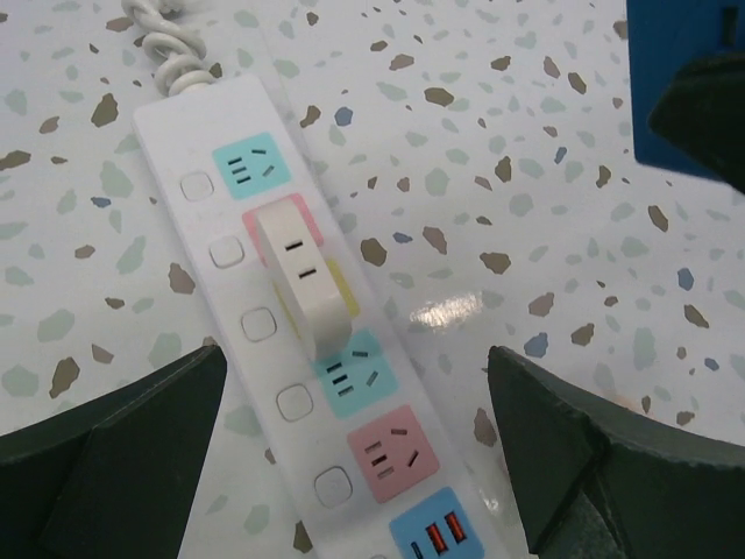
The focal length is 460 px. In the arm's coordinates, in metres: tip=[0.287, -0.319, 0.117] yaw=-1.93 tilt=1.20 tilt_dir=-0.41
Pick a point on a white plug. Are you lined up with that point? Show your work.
White plug: pixel (314, 302)
Going straight down, the gripper lands at: (343, 388)
Gap right in the picture ≈ -0.015 m
Gap up in the picture ≈ 0.024 m
Picture right, in the arm's axes = (cos(yaw), sin(yaw)) = (cos(-1.93), sin(-1.93)) = (-0.352, -0.936)
Picture up, in the arm's axes = (-sin(yaw), cos(yaw)) = (0.936, -0.352)
Move = gap right * picture right + gap up * picture up = -0.015 * (-0.352, -0.936) + 0.024 * (0.936, -0.352) = (0.028, 0.006) m
New position = tip + move = (0.287, -0.319) + (0.028, 0.006) = (0.315, -0.313) m
Distance to move = sqrt(0.028^2 + 0.006^2) = 0.029 m
Lined up (within 0.02 m)? 0.029 >= 0.02, so no
